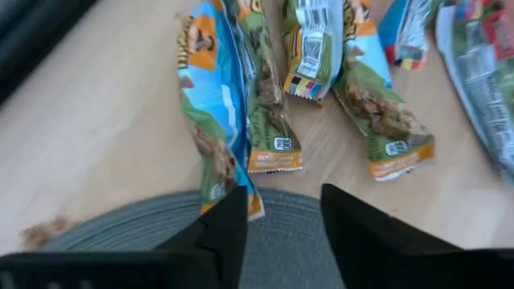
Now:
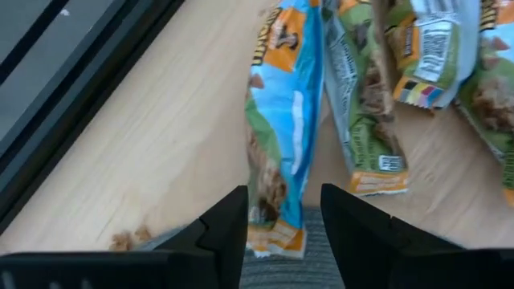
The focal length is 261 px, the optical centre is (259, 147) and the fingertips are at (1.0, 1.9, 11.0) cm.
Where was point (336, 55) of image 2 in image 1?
[242, 55]
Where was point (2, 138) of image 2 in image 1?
out of view
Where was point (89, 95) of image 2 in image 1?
out of view
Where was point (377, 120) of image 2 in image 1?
[270, 108]
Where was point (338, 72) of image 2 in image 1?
[243, 70]
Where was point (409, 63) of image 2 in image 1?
[293, 62]
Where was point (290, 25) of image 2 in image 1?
[204, 29]
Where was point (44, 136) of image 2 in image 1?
out of view
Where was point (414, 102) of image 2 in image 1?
[301, 94]
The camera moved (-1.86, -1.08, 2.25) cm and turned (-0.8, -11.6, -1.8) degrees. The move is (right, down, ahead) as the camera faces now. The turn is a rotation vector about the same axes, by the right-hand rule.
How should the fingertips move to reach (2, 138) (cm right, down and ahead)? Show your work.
In image 1: out of view, so can't triangulate
Depth by eye ≈ 16.9 cm
Right of the camera ≈ -16.8 cm
Down from the camera ≈ -0.6 cm
Offset = (right, down, depth) − fingertips = (-16.8, -0.6, 16.9) − (1.0, 1.9, 11.0) = (-17.8, -2.5, 5.9) cm
Between the fingers? no
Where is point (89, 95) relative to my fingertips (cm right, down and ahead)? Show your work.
In image 1: out of view, so can't triangulate
Depth by eye ≈ 16.5 cm
Right of the camera ≈ -10.9 cm
Down from the camera ≈ -3.3 cm
Offset = (right, down, depth) − fingertips = (-10.9, -3.3, 16.5) − (1.0, 1.9, 11.0) = (-11.9, -5.2, 5.5) cm
Between the fingers? no
